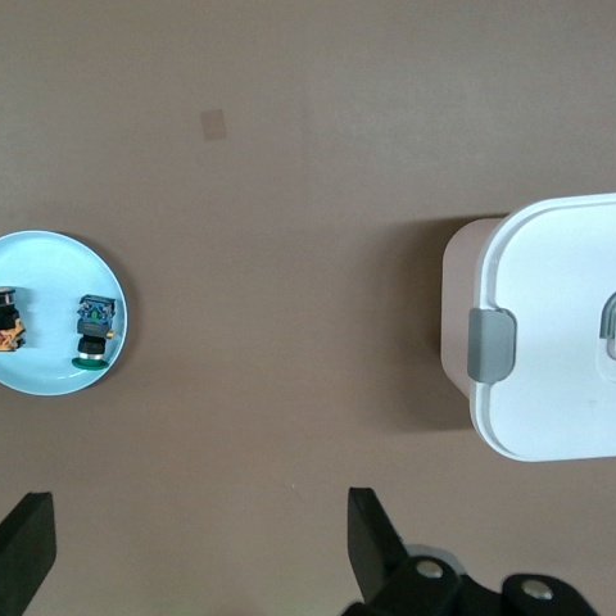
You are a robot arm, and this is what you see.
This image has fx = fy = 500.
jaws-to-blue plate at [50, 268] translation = left: 195 mm, up: 78 mm, forward: 391 mm
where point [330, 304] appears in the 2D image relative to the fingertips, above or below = above
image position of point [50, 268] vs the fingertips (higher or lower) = higher
